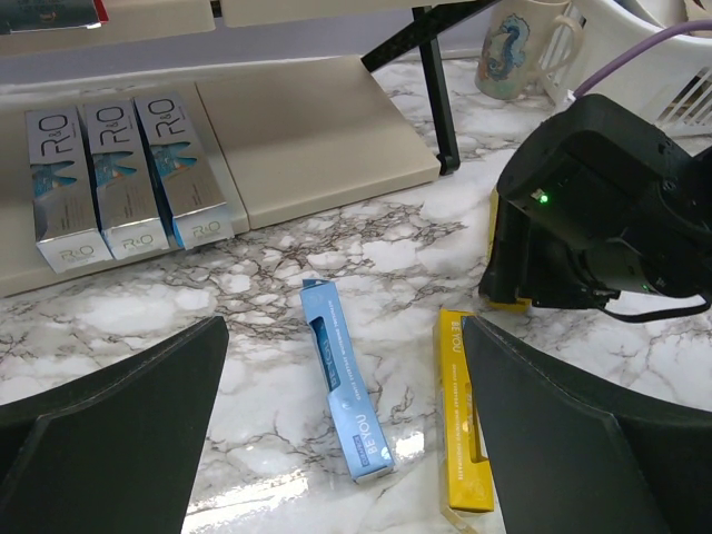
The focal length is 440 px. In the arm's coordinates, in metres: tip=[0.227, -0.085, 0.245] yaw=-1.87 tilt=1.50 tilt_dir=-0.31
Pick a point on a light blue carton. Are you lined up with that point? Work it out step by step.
Light blue carton: at (364, 445)
Where the gripper would land if it went straight down: (320, 471)
Error right in the image: about 0.030 m
Error up in the image: about 0.010 m
Image right, in the arm's axes = (cos(yaw), sin(yaw)) = (cos(-1.87), sin(-1.87)) = (-0.295, -0.956)
Image up, in the arm's axes = (-sin(yaw), cos(yaw)) = (0.956, -0.295)
Move = error right * image right + error up * image up = 0.030 * (-0.295, -0.956) + 0.010 * (0.956, -0.295) = (0.001, -0.032) m
Target = tip + move = (0.227, -0.085) + (0.001, -0.032) = (0.228, -0.117) m
Length of the move = sqrt(0.001^2 + (-0.032)^2) = 0.032 m
Lined up (within 0.02 m)? 0.032 >= 0.02, so no
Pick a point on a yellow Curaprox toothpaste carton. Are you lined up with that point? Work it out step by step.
Yellow Curaprox toothpaste carton: at (465, 472)
Where the gripper would land if it went straight down: (320, 471)
Error right in the image: about 0.103 m
Error up in the image: about -0.006 m
Image right, in the arm's axes = (cos(yaw), sin(yaw)) = (cos(-1.87), sin(-1.87)) = (-0.295, -0.956)
Image up, in the arm's axes = (-sin(yaw), cos(yaw)) = (0.956, -0.295)
Move = error right * image right + error up * image up = 0.103 * (-0.295, -0.956) + (-0.006) * (0.956, -0.295) = (-0.036, -0.097) m
Target = tip + move = (0.227, -0.085) + (-0.036, -0.097) = (0.191, -0.182) m
Length of the move = sqrt((-0.036)^2 + (-0.097)^2) = 0.103 m
Lined up (within 0.02 m)? 0.103 >= 0.02, so no
